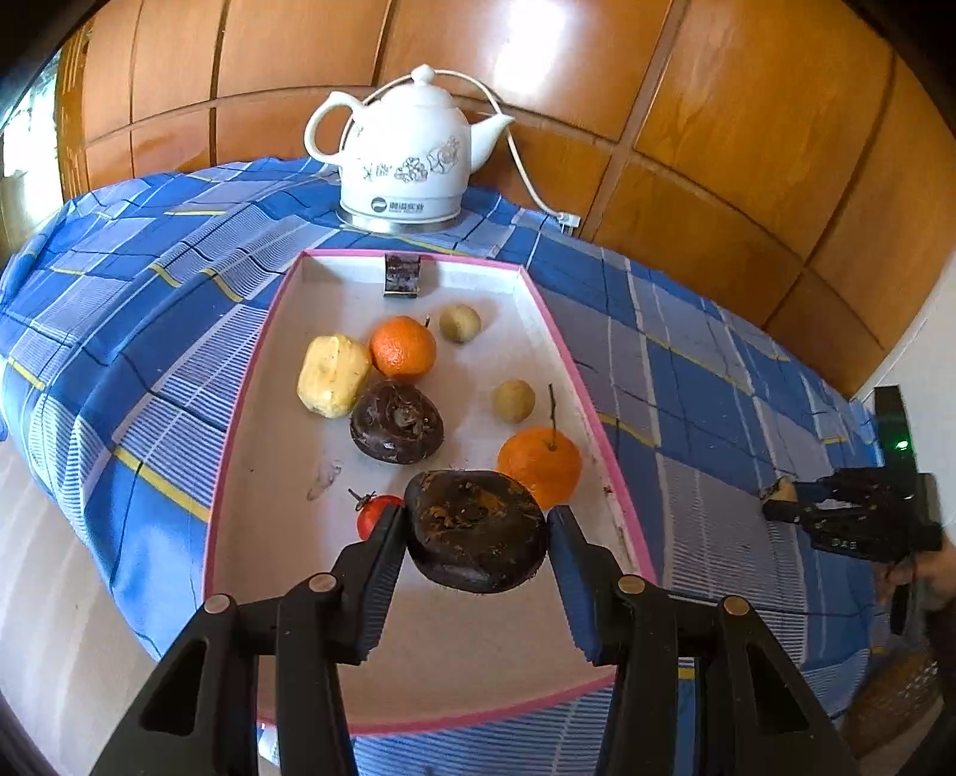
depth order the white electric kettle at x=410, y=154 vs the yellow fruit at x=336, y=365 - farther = The white electric kettle.
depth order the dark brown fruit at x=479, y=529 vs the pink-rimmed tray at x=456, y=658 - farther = The pink-rimmed tray.
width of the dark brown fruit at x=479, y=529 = 1.6 in.
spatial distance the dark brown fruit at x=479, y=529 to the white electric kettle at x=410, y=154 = 14.0 in.
